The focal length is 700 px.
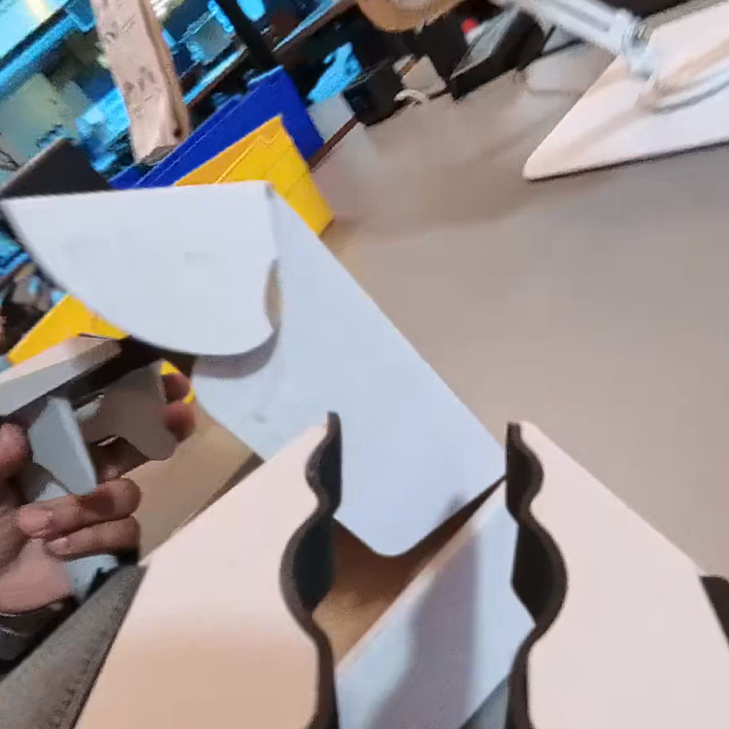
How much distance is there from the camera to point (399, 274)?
538 millimetres

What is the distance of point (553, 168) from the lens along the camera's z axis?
0.486 meters

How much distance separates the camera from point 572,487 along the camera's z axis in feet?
0.347

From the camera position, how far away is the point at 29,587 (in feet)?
1.216

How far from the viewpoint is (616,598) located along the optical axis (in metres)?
0.082

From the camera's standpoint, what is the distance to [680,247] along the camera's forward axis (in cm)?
33.2

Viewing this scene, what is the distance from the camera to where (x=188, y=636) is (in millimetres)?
80

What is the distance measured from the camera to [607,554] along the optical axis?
0.295 feet

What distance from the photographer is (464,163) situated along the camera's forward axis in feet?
2.040
